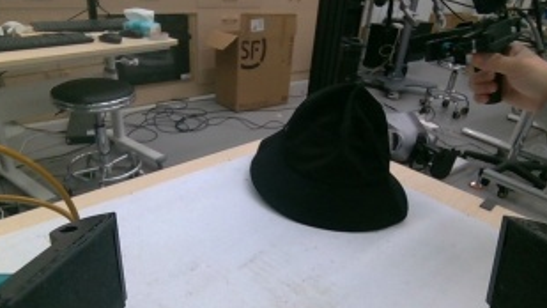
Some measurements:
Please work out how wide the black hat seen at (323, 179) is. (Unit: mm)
218 millimeters.
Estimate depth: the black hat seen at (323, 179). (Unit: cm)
58.3 centimeters.
